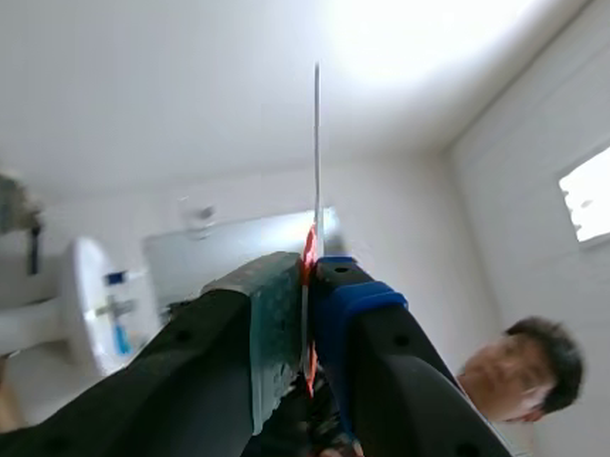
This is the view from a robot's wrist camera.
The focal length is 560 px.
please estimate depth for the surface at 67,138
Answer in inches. 79.0 inches.
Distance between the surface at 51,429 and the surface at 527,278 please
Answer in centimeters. 251.5 centimeters.
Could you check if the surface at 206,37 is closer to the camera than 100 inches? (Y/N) Y.
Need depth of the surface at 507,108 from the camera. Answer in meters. 2.313 meters.
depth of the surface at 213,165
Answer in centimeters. 246.8 centimeters.
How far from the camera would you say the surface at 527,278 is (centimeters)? 236.2 centimeters.
